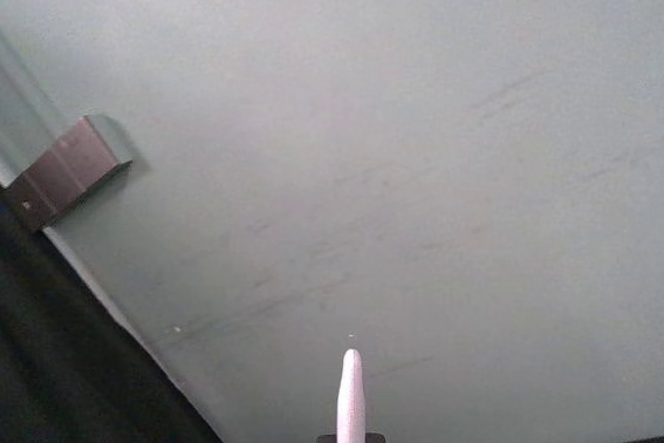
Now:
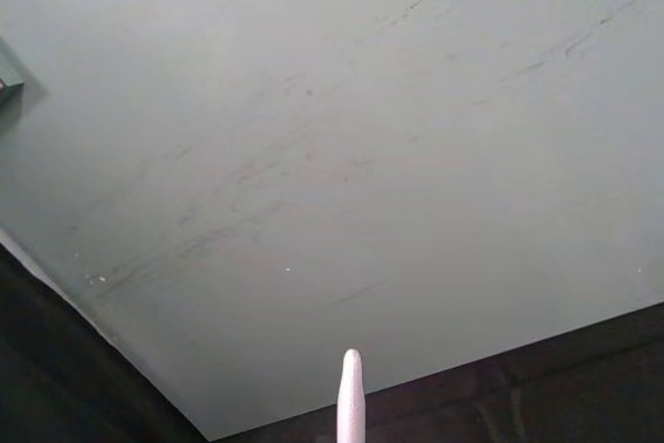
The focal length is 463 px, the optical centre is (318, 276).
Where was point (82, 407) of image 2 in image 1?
out of view
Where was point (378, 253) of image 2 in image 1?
[439, 328]
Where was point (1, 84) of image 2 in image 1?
[116, 162]
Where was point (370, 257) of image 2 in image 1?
[431, 330]
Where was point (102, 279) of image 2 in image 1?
[177, 329]
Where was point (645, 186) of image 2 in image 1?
out of view
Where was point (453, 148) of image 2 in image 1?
[517, 239]
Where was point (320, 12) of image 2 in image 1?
[401, 116]
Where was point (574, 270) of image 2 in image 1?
[633, 358]
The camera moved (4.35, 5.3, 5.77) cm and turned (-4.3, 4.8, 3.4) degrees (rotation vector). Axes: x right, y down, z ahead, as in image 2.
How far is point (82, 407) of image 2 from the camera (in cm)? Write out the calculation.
In image 1: out of view, so can't triangulate
Estimated depth ≈ 88.3 cm
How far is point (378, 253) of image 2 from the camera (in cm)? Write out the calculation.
In image 1: (439, 328)
Lens distortion: small
With the camera's turn undone = (439, 328) rotated by (4.3, -4.8, -3.4) degrees = (400, 286)
Shift in y = 286 − 253 = 33 px
Pixels from centre = 286 − 276 = 10 px
Depth = (focal length × move down − pixels from centre × move ahead) / shift = (463 × 5.3 − 10 × 5.77) / 33 = (2453.9 − 57.7) / 33 = 2396.2 / 33 = 72.6 cm
